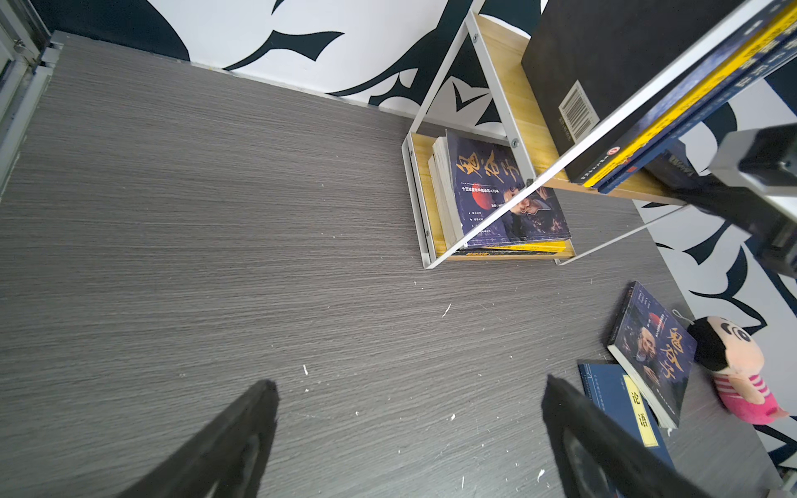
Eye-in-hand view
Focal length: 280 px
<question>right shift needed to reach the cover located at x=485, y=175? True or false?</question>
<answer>True.</answer>
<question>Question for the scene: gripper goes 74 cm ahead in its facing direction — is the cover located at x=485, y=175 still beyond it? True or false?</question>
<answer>False.</answer>
